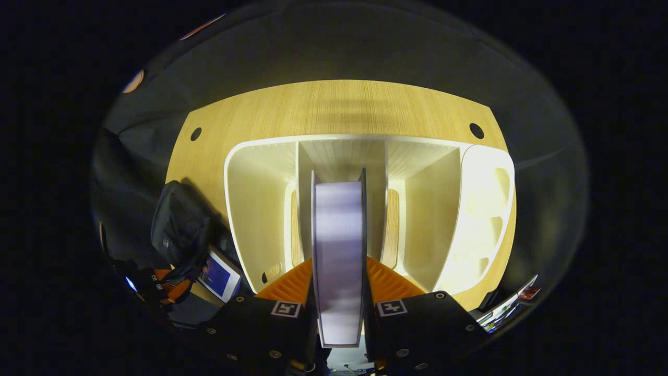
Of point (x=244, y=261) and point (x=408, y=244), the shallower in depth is point (x=244, y=261).
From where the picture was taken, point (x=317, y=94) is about 34cm away.
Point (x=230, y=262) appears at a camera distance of 29cm.
